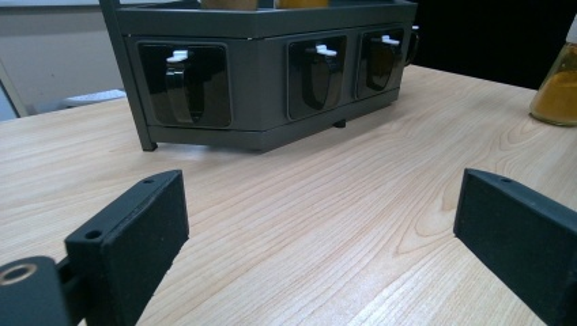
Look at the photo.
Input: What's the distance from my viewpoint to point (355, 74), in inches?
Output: 14.3 in
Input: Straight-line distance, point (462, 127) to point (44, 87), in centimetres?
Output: 154.1 cm
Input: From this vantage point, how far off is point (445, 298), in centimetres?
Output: 17.9 cm
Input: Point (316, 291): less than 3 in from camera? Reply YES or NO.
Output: NO
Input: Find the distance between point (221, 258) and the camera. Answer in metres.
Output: 0.204 m
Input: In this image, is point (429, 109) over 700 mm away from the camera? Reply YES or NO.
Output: NO
